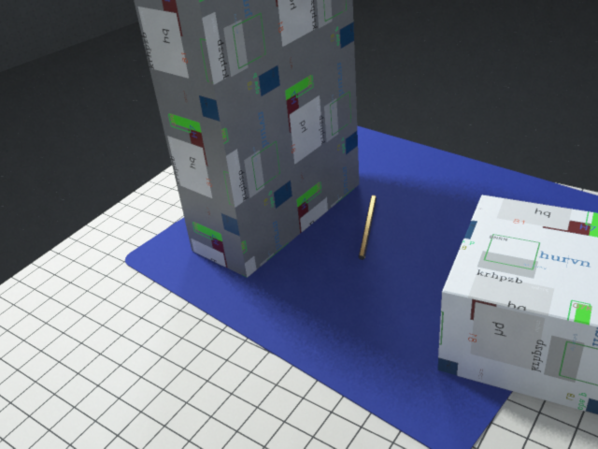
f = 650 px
Compute the depth of the point at (89, 210) in camera coordinates. Answer in inches.
Maybe 83 inches.
Tell me how far into the scene the point at (163, 5) sits, measured from the camera. Answer in inches.
Somewhere near 15 inches.
Is it more than 20 inches from the camera to the point at (568, 328)?
No
Which is nearest the camera out of the point at (583, 441) and the point at (326, 70)?
The point at (583, 441), it seems.
Range to the point at (507, 275) (inches)?
Somewhere near 14 inches.
how far is the point at (163, 5) from the point at (89, 210) in real life
Answer in inches.
Close to 72 inches.
If you measured straight from the point at (326, 70) to the point at (583, 441) with a ruler, what would you get (inches)?
Around 12 inches.
Could you estimate how far the point at (67, 443) is from the camera (inches)?
It's about 15 inches away.
